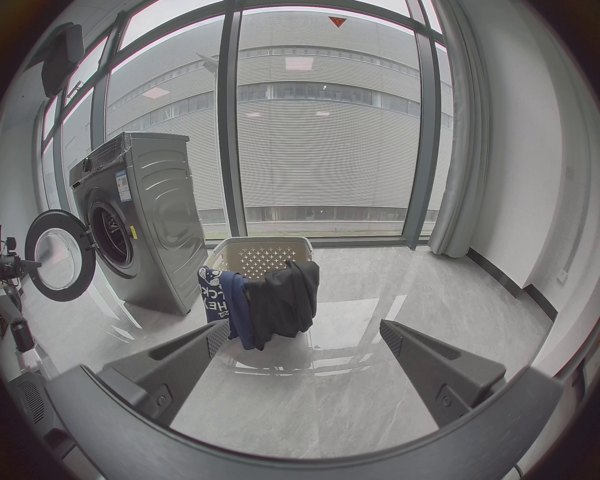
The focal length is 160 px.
lens-to-pixel (439,174) distance	109 cm.
pixel (273,200) depth from viewpoint	123 cm.
distance from camera to pixel (180,163)	63 cm.
Distance (pixel (180,163), pixel (273,200))	71 cm.
depth reading for pixel (420,156)	105 cm.
true distance pixel (444,172) to pixel (231,265)	178 cm.
